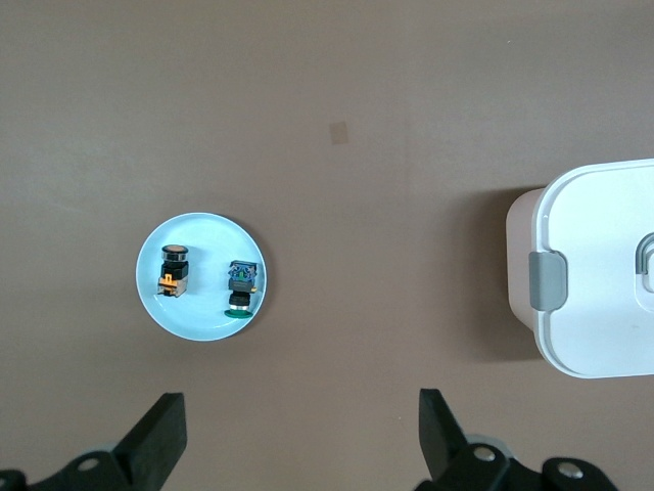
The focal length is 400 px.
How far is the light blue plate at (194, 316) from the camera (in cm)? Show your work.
Physical size ~ 18.5 cm
Opposite edges: (136, 277), (266, 277)
Apparent size = 266 - 136 = 130 px
Depth = focal length * physical size / apparent size = 400 * 18.5 / 130 = 56.9 cm
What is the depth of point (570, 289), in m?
0.419
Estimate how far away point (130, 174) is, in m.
0.561
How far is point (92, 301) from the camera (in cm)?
58.2
